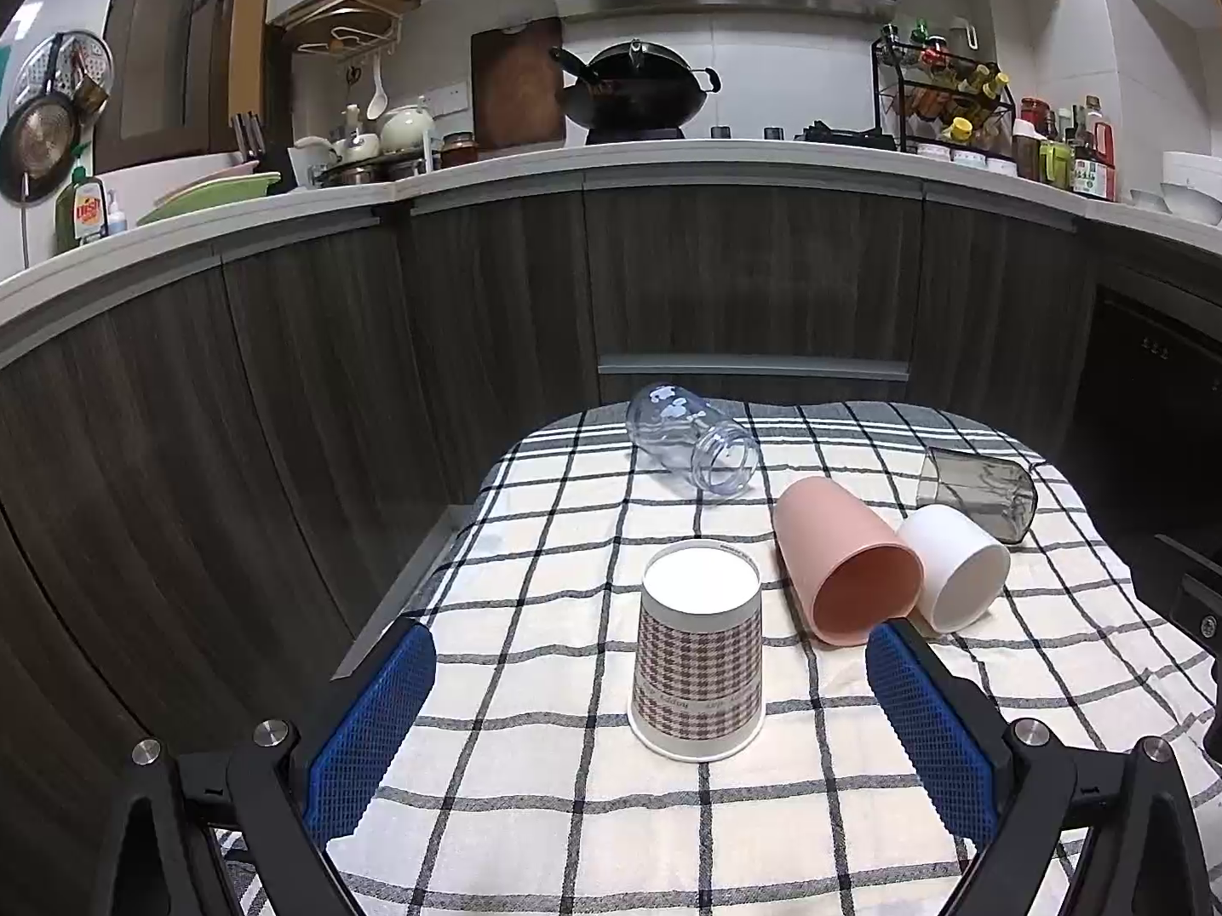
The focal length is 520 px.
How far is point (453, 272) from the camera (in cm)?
87.3
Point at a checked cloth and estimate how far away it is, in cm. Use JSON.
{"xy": [570, 832], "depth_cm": 19.1}
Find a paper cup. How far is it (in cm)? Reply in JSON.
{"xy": [697, 662], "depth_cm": 20.2}
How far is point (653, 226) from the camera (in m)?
0.80
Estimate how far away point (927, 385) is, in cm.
87.7
